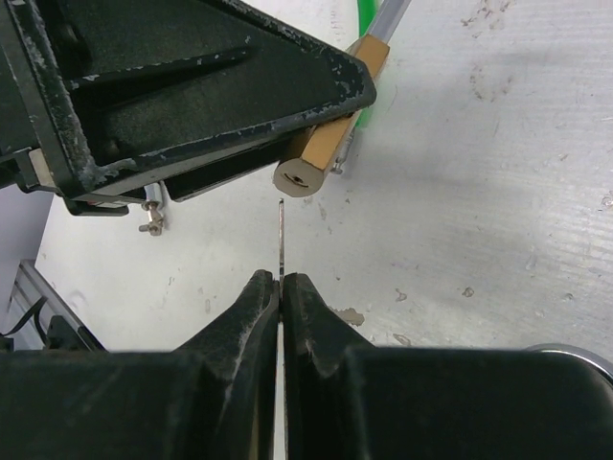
What distance separates the point at (268,128) from the camera?
=> 0.112 meters.
The point at (528,272) is how far from the camera?
=> 0.200 meters.
Kindly provide the distance between the point at (322,59) and the point at (34,139).
=> 0.079 meters.
Next, the distance between the point at (268,128) and the point at (202,247).
=> 0.266 meters.
